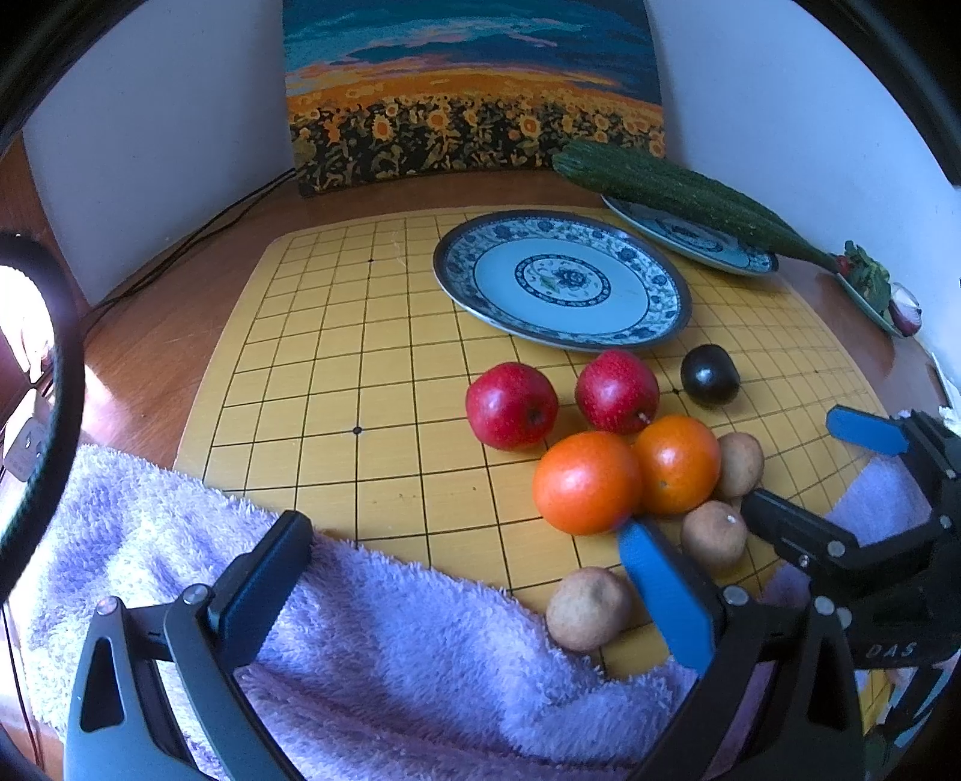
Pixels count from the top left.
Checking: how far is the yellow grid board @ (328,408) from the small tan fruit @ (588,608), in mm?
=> About 122 millimetres apart.
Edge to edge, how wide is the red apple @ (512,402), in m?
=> Around 0.030 metres, I'd say.
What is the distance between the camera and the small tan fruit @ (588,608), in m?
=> 0.079 metres.
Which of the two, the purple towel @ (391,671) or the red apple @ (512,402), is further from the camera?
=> The red apple.
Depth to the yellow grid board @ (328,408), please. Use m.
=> Its depth is about 0.147 metres.
